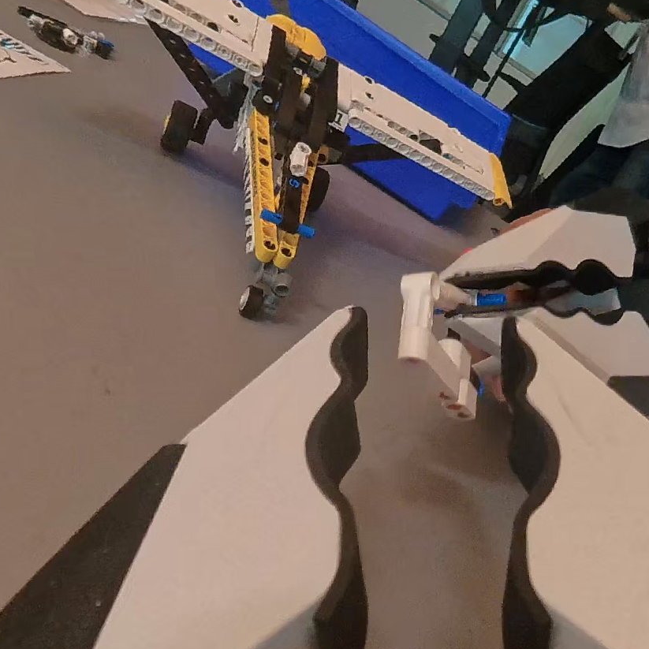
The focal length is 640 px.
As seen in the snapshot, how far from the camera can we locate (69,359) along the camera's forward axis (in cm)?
23.8

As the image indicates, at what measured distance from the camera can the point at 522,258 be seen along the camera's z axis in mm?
184

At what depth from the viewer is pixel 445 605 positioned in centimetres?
21.0

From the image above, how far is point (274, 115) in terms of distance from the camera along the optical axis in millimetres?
352

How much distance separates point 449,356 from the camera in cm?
16.2

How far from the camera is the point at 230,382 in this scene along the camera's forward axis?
0.866 ft

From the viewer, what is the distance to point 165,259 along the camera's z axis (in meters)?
0.321
